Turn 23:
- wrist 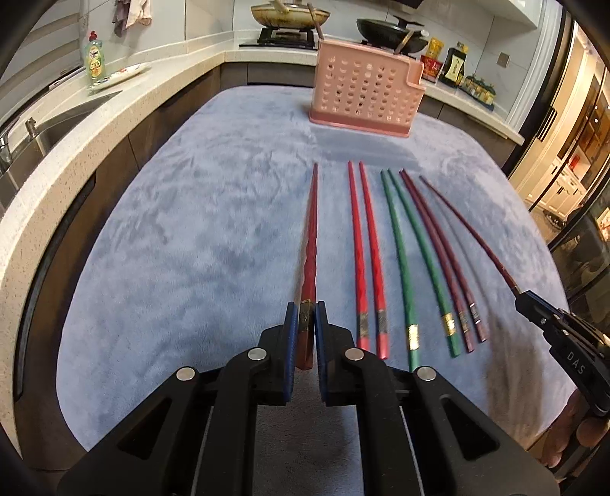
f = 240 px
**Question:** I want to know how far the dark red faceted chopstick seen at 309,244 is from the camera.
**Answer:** 201 mm

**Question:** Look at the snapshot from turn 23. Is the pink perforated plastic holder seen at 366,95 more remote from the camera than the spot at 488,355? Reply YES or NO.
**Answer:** YES

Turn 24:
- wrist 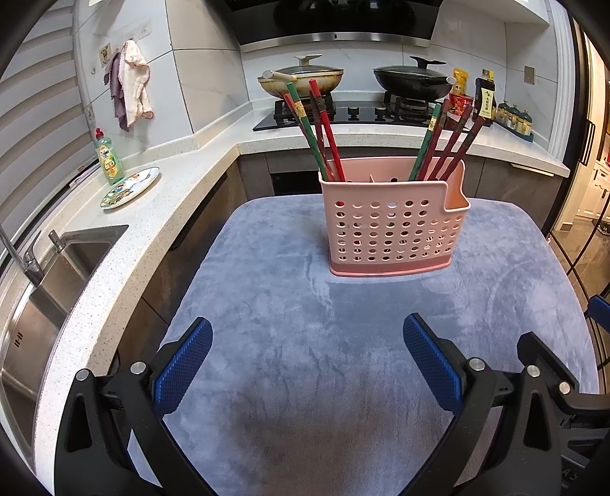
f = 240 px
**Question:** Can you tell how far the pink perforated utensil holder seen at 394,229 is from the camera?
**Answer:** 256 mm

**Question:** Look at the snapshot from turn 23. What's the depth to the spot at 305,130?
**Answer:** 329 mm

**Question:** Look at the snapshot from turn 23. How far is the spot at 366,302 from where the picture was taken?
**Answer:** 177 mm

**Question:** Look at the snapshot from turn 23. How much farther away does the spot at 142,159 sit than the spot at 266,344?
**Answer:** 238 mm

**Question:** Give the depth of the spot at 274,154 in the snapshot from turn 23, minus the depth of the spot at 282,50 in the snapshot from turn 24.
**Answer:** -549 mm

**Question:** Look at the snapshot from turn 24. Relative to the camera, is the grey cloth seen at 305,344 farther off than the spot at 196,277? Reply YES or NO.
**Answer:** NO

